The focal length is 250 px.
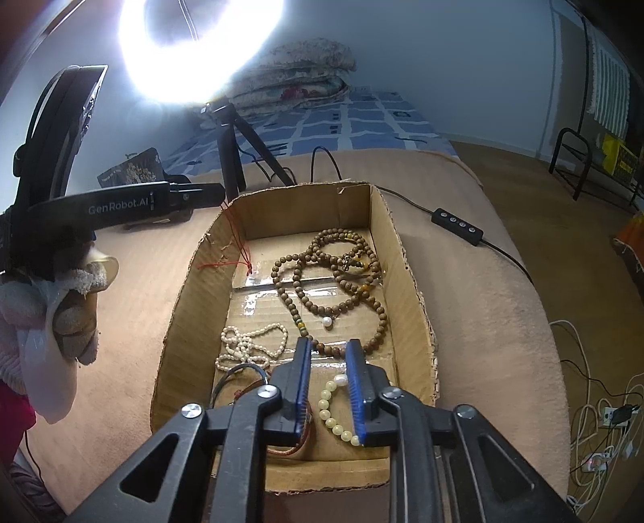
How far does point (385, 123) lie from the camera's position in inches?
24.83

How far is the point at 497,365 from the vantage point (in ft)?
0.558

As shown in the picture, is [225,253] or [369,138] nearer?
[225,253]

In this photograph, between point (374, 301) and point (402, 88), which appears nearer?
point (374, 301)

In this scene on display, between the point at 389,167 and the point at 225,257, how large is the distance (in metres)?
0.316

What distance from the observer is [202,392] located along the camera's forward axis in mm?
172

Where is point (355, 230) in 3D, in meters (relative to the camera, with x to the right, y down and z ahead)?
(0.037, -0.057, 0.286)

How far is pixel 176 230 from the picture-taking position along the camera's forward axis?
0.363 metres

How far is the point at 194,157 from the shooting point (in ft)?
2.131

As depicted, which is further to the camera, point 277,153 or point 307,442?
point 277,153

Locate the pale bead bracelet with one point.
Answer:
[334,406]

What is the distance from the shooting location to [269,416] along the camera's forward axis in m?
0.068

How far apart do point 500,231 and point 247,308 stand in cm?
33.7

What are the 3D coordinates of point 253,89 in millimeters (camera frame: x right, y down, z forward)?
(-300, -809, 790)

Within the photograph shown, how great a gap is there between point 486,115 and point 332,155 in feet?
4.877

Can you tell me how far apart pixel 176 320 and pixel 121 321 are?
0.183m

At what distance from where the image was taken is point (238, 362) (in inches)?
7.82

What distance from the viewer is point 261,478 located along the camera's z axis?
45 mm
